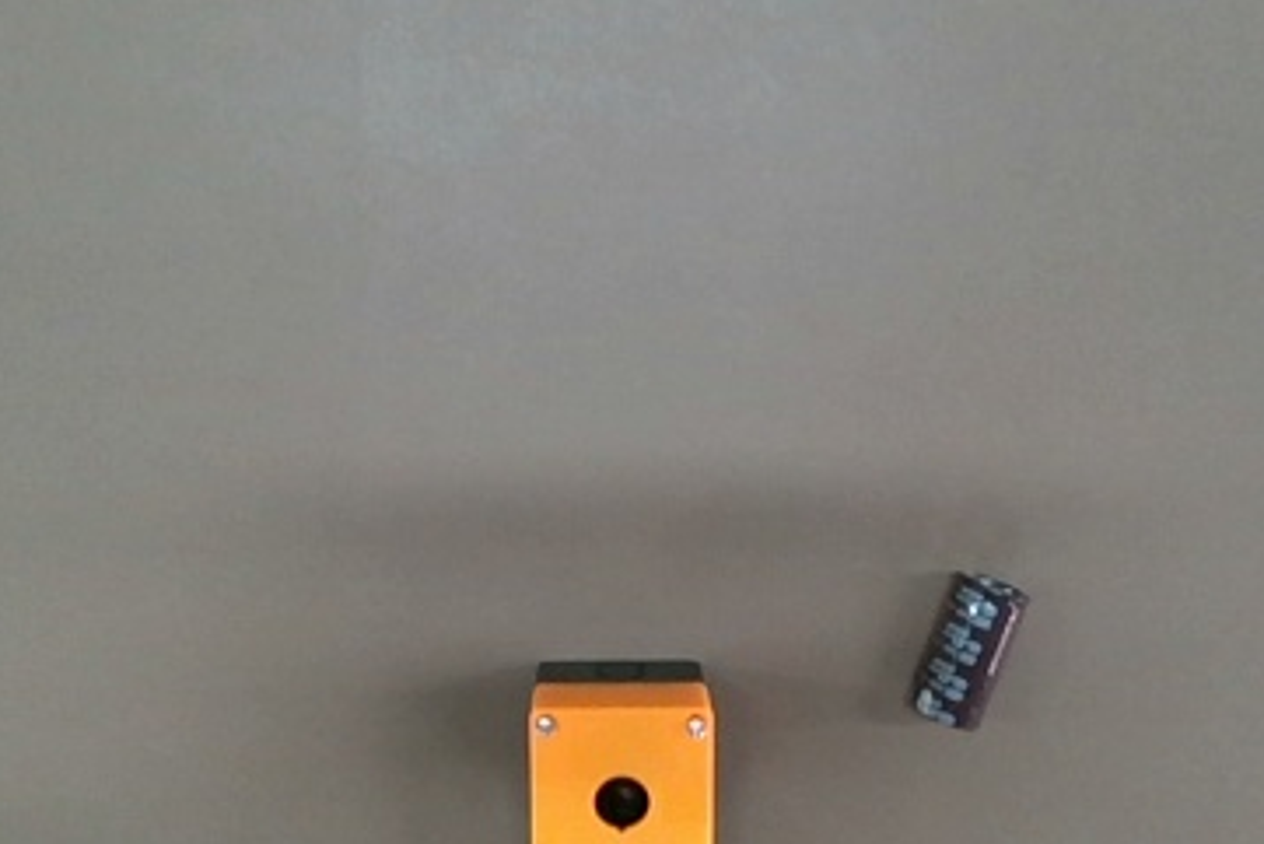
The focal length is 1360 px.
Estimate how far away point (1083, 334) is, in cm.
56.5
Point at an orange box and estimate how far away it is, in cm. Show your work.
Position in the image: (617, 730)
Opposite edges: (530, 779), (712, 779)
Size in the image = 712 - 530 = 182 px
Physical size: about 7.2 cm
Distance from the camera = focal length * physical size / size in the image = 1360 * 7.2 / 182 = 53.8 cm
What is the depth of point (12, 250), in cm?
55.7
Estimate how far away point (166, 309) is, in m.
0.561
